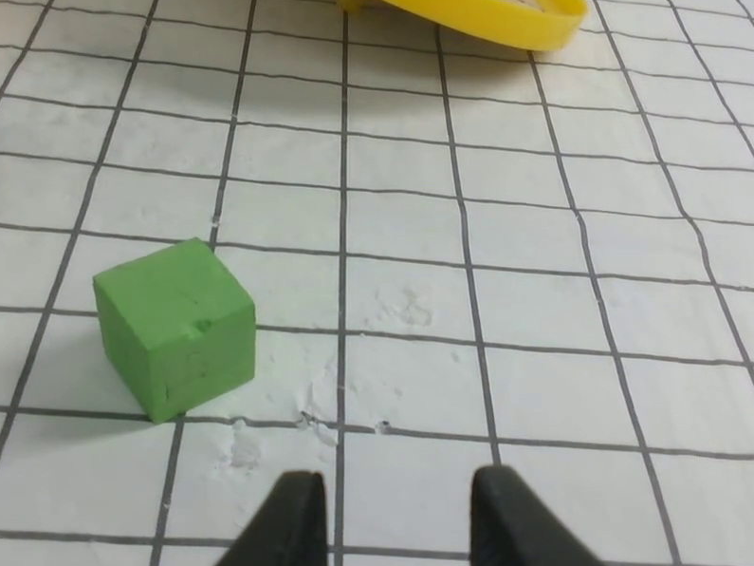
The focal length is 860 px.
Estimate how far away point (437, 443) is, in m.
0.260
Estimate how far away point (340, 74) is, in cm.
40.6
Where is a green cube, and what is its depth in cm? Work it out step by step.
Location: (174, 302)
Opposite edges: (145, 256), (212, 397)
Size in the image = √((212 − 145)² + (397 − 256)²) = 156 px
True size ≈ 4.6 cm
Depth = focal length × true size / size in the image = 860 × 4.6 / 156 = 25.4 cm
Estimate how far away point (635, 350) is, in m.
0.297
